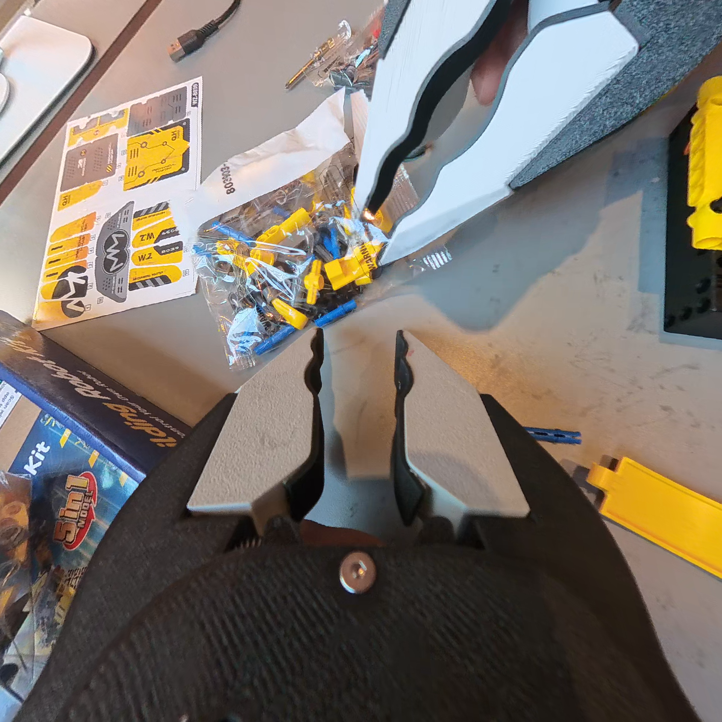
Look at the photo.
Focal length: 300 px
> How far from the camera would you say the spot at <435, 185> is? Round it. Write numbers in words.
twelve centimetres
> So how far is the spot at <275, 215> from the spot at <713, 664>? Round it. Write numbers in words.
twenty-five centimetres
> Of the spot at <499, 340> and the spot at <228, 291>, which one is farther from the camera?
the spot at <228, 291>
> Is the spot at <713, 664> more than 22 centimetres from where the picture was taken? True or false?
false
